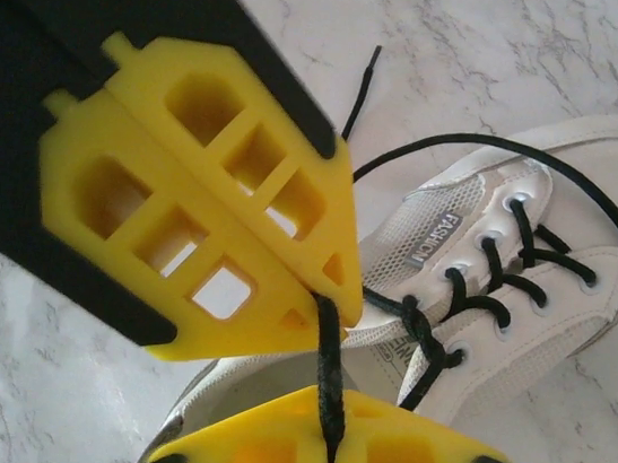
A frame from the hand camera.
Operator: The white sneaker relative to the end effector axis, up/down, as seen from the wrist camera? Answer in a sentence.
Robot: It's 10mm up.
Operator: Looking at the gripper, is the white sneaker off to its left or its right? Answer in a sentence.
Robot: The answer is right.
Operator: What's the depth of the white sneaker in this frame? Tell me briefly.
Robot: 155mm from the camera.
